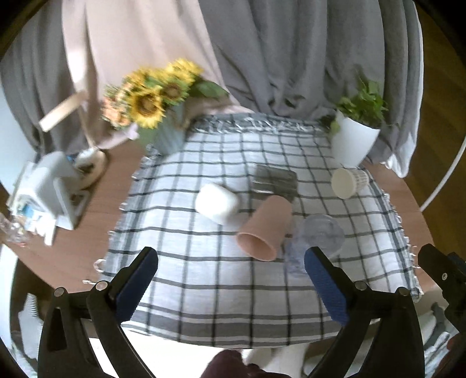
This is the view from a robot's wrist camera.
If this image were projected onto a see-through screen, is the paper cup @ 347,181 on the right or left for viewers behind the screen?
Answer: left
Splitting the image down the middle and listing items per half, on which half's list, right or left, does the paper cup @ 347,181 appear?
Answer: right
